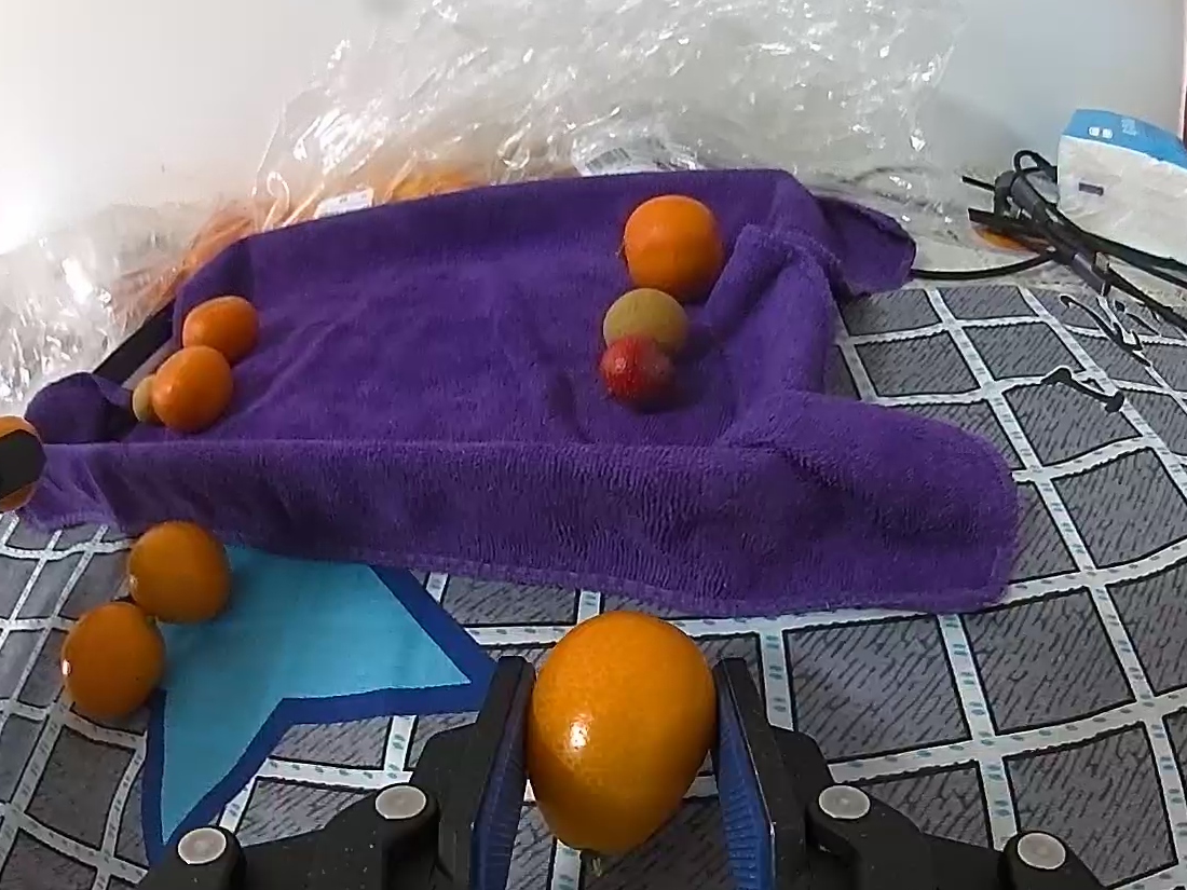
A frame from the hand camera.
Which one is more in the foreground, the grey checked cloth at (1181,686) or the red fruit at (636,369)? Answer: The grey checked cloth.
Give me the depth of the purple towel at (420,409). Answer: 224 mm.
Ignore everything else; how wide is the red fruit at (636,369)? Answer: 22 mm.
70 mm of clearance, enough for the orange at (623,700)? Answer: Yes.
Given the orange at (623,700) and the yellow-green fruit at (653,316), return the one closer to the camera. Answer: The orange.
